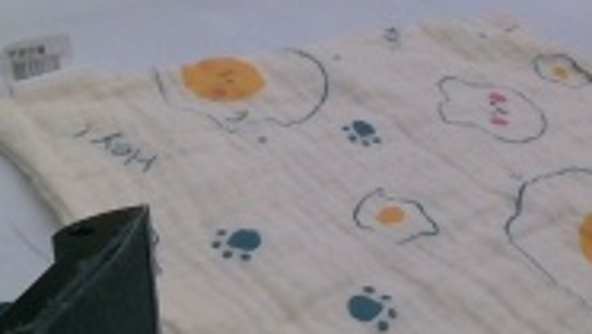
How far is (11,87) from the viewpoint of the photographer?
0.283 metres

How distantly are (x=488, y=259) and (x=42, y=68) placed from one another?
196 millimetres

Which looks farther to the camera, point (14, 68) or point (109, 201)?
point (14, 68)

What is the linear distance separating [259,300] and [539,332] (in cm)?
8.5

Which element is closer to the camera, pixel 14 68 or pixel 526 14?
pixel 14 68

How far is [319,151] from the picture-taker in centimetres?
27.1

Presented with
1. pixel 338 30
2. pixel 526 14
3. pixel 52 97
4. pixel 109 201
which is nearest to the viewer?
pixel 109 201

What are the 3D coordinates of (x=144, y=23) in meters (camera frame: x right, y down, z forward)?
(-0.073, -0.069, 0.346)

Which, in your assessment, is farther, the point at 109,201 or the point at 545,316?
the point at 109,201

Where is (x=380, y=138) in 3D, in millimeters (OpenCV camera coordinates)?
(35, -12, 285)

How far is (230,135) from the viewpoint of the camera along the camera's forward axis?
27.3 cm

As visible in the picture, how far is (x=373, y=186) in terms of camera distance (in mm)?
256

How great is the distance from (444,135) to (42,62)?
0.563 ft

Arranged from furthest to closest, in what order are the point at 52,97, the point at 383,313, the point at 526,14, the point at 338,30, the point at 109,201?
1. the point at 526,14
2. the point at 338,30
3. the point at 52,97
4. the point at 109,201
5. the point at 383,313

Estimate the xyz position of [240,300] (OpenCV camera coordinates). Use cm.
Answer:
(-1.6, 3.9, 20.1)

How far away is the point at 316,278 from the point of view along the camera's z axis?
0.696 ft

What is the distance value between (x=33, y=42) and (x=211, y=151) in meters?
0.103

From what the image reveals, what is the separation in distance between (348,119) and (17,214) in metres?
0.137

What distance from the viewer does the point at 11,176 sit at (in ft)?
0.777

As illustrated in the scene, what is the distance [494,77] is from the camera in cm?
34.8

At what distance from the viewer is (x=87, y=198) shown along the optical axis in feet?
0.759

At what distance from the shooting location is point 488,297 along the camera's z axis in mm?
213

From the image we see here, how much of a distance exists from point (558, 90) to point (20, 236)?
0.261 m
